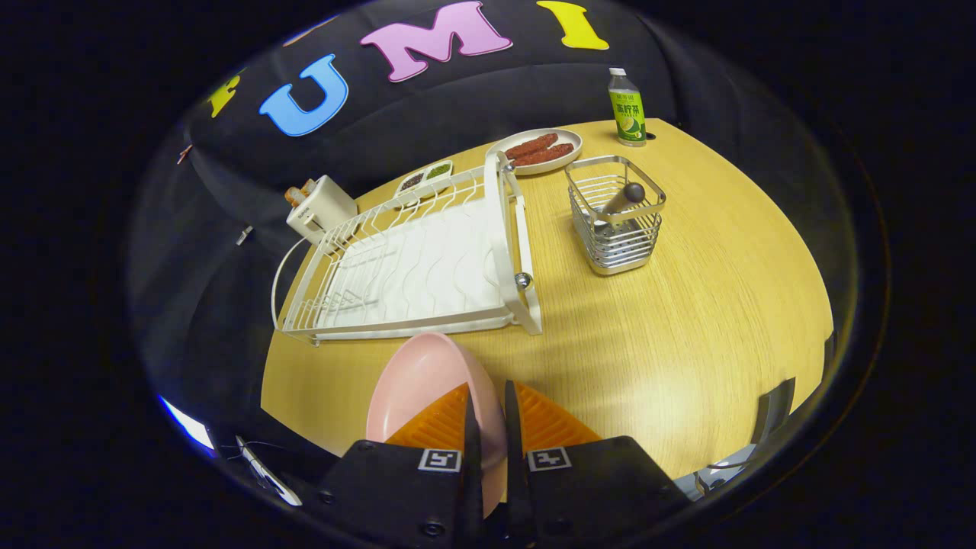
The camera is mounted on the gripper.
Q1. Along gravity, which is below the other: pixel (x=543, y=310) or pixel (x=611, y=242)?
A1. Pixel (x=543, y=310) is lower.

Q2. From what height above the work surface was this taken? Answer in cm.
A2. It's 23.4 centimeters up.

